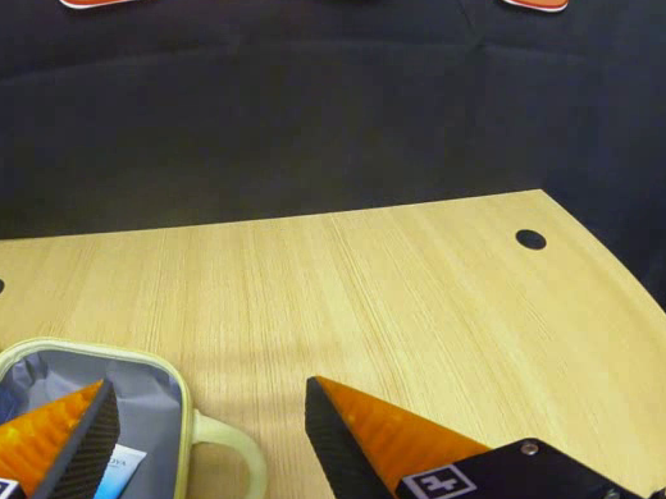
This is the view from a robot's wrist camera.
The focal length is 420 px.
[INFO] depth at the blue-and-white skin care tube at (112, 486): 26.6 cm
[INFO] farther of the light wooden worktop at (404, 314) and the spot at pixel (218, 396): The light wooden worktop at (404, 314)
[INFO] the spot at pixel (273, 370) z-depth: 43.1 cm
[INFO] the spot at pixel (90, 36)–the light wooden worktop at (404, 314) distance: 52.0 cm
[INFO] the spot at pixel (223, 210) observed depth: 58.2 cm
